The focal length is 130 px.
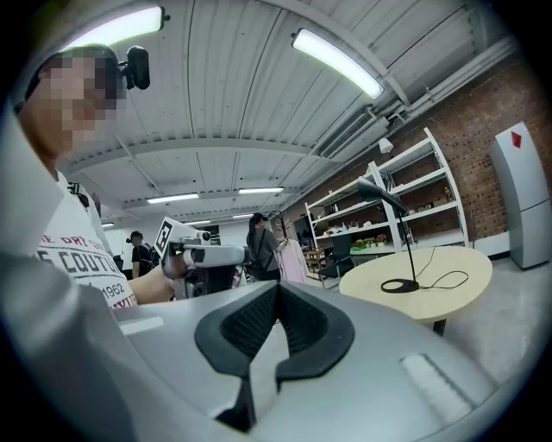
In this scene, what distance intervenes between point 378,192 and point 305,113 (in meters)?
1.860

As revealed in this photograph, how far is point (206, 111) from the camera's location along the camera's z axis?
131.7cm

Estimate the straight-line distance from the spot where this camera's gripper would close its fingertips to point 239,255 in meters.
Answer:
0.078

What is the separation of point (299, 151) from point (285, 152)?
1.082ft

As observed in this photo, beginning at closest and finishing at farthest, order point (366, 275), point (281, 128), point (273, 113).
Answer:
1. point (366, 275)
2. point (273, 113)
3. point (281, 128)

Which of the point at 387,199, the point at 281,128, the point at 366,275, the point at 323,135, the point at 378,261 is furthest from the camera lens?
the point at 323,135

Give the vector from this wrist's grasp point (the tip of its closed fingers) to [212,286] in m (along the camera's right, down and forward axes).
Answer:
(-0.115, 0.075, 0.107)

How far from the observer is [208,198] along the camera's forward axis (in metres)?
3.509

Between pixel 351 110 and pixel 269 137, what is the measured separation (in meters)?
1.458

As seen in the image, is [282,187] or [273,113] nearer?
[273,113]

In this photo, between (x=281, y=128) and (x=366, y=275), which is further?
(x=281, y=128)

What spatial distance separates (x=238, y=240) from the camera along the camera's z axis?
18.197ft

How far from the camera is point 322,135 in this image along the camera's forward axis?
220.6cm

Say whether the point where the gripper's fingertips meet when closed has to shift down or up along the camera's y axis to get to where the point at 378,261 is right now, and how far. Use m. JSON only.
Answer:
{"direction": "down", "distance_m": 0.346}

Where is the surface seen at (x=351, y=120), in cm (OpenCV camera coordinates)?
(125.0, -165.3, 172.6)

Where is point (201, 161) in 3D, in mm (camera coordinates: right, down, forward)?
(-1505, -1111, 2249)

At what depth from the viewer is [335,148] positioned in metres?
2.233

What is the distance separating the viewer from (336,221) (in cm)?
337.6

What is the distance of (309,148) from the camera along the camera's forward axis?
2.525m

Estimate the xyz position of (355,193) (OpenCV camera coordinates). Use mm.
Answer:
(1820, -565, 2746)

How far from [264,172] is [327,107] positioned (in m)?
2.031

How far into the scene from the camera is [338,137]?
6.663 ft

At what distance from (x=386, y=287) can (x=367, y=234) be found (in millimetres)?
2485

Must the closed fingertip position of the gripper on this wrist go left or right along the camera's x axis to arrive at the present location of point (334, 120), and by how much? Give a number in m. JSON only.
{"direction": "right", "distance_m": 0.994}

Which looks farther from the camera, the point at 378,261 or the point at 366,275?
the point at 378,261

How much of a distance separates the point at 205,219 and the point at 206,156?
3.413 meters

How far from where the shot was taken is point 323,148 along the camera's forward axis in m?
2.571
